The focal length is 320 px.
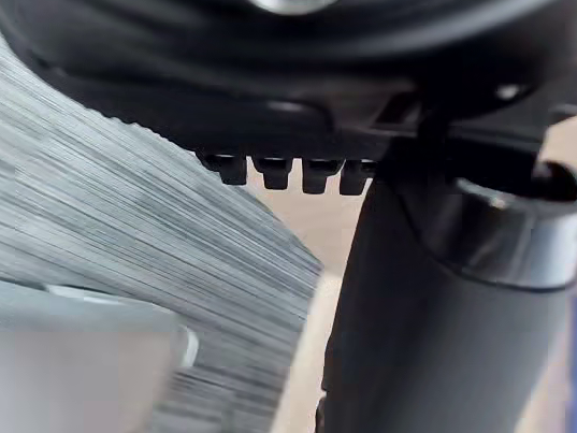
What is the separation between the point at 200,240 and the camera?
0.630 m

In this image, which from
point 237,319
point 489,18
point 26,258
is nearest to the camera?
point 489,18

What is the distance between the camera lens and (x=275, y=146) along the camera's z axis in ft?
0.247

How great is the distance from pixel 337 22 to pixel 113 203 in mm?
594

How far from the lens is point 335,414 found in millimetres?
64

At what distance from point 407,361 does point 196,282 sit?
0.604 meters

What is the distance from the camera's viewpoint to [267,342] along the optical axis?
2.221 feet

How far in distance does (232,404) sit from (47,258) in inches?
16.09

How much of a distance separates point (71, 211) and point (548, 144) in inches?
25.11

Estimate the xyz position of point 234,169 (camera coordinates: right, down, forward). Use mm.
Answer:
(-21, -19, 129)

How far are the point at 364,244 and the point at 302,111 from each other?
0.088ft

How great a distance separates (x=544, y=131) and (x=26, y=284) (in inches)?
23.91

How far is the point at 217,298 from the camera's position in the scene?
630 millimetres

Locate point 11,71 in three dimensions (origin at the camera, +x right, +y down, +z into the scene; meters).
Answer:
(-0.413, -0.216, 0.500)

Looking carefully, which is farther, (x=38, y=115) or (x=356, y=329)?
(x=38, y=115)

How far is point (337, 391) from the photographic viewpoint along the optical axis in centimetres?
6.3

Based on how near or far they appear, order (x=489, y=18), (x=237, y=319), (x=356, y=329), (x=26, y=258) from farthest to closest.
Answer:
1. (x=237, y=319)
2. (x=26, y=258)
3. (x=356, y=329)
4. (x=489, y=18)

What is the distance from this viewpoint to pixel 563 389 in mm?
398

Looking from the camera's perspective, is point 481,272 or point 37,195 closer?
point 481,272

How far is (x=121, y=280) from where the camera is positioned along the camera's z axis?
0.541 metres

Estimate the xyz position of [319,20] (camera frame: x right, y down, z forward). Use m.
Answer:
(0.004, -0.024, 0.041)

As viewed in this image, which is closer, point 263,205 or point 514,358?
point 514,358

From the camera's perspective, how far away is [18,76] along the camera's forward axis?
0.505 metres
